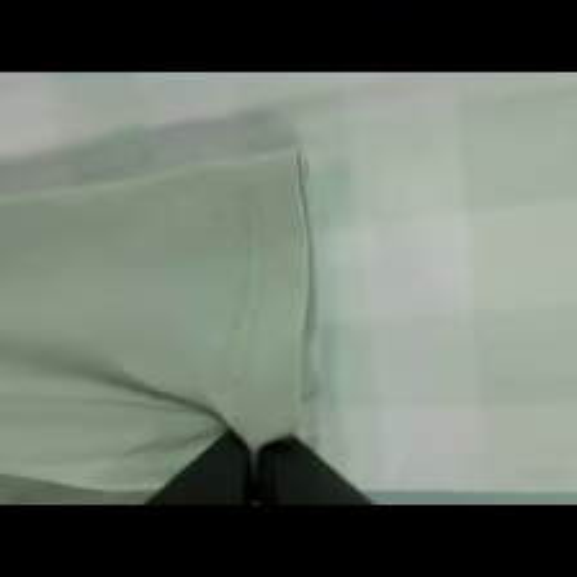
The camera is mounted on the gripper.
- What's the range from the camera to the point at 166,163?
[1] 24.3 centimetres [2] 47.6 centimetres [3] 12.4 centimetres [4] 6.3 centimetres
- 1
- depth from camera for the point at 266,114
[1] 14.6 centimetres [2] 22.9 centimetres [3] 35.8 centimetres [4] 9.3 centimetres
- 2
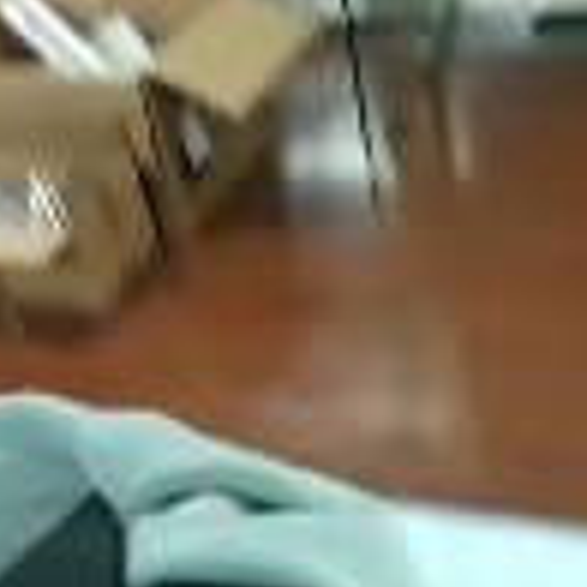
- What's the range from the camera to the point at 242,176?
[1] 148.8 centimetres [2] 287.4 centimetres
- 2
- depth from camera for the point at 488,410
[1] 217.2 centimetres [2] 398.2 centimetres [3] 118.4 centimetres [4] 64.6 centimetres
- 1
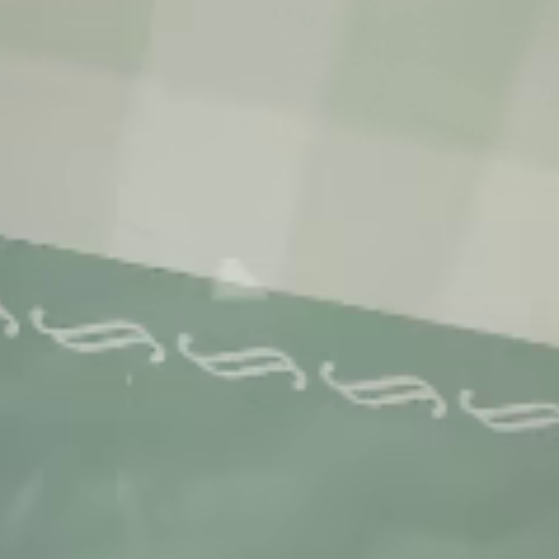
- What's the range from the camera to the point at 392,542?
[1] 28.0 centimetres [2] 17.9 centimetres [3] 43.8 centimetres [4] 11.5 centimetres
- 1
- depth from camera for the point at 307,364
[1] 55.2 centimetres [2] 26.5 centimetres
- 2
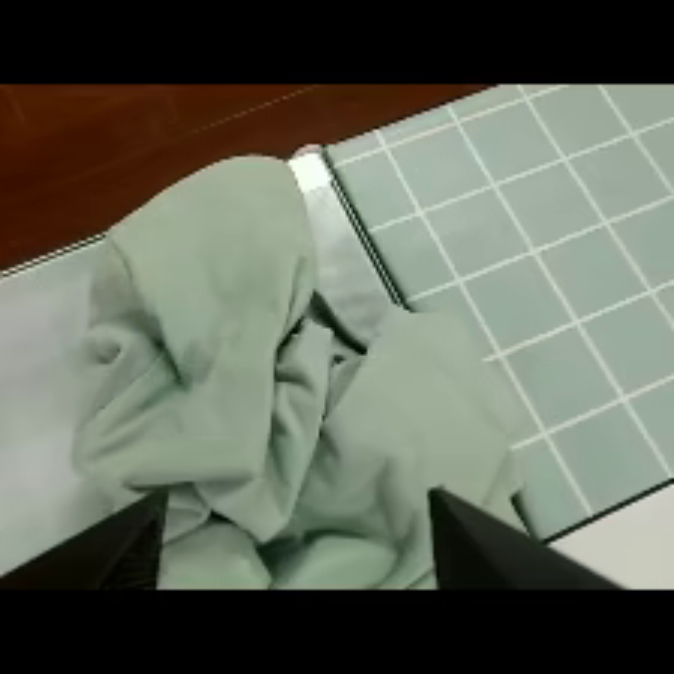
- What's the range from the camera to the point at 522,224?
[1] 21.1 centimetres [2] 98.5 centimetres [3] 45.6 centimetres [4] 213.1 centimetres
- 3
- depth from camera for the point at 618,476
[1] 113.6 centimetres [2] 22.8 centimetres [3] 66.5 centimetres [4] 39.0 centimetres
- 4
